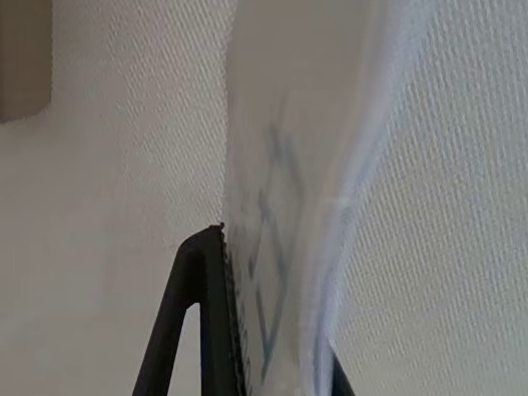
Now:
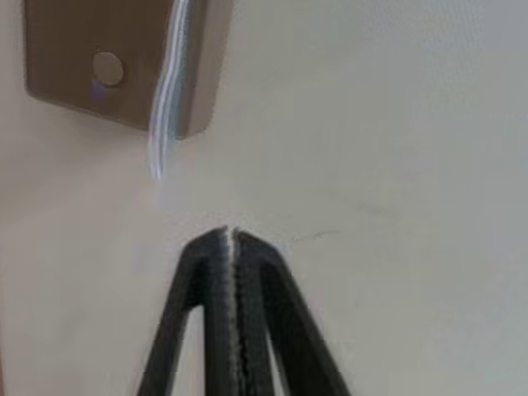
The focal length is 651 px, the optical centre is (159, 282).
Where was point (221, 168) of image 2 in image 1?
[71, 160]
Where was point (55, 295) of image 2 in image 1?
out of view
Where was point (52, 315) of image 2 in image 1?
out of view
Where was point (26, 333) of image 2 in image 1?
out of view
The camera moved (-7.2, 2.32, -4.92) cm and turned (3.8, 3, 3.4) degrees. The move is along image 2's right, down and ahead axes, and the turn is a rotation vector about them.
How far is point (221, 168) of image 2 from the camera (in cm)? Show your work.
Same point in image 1: (71, 160)
Lens distortion: small
Corrected for the turn = (71, 160) rotated by (-3.8, -3, -3.4) degrees = (31, 210)
Shift in x = 31 - 221 = -190 px
Pixels from centre = 31 - 159 = -128 px
Depth = (focal length · move right - pixels from centre · move ahead) / shift = (651 · (-7.2) - (-128) · (-4.92)) / (-190) = (-4687.2 - 629.76) / (-190) = -5316.96 / (-190) = 28.0 cm
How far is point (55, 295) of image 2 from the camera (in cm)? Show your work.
Same point in image 1: out of view, so can't triangulate
Estimated depth ≈ 36.9 cm
